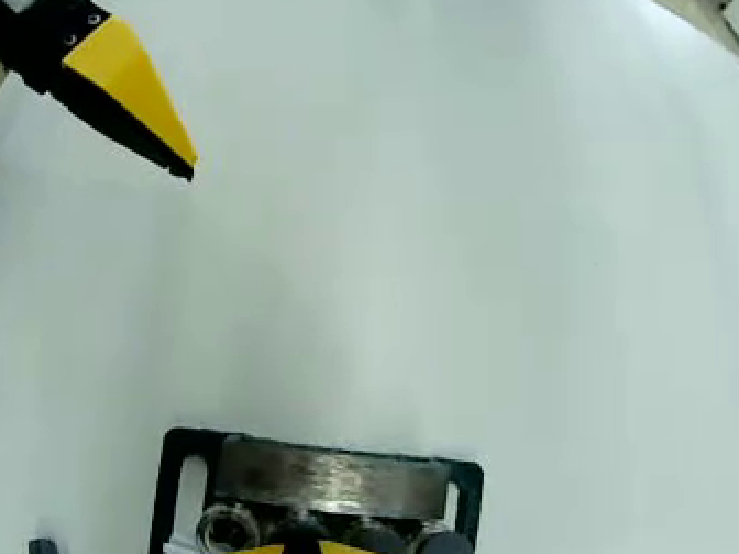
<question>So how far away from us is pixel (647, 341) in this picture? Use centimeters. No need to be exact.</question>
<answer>I'd estimate 24 centimeters.</answer>
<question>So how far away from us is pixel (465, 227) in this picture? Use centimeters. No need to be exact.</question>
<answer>I'd estimate 24 centimeters.</answer>
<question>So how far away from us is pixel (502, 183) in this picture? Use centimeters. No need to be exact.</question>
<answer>I'd estimate 26 centimeters.</answer>
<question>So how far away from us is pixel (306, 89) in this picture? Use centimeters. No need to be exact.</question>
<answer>I'd estimate 26 centimeters.</answer>
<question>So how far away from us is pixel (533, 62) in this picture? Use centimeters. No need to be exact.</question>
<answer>I'd estimate 31 centimeters.</answer>
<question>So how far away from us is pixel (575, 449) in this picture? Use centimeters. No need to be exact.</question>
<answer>I'd estimate 21 centimeters.</answer>
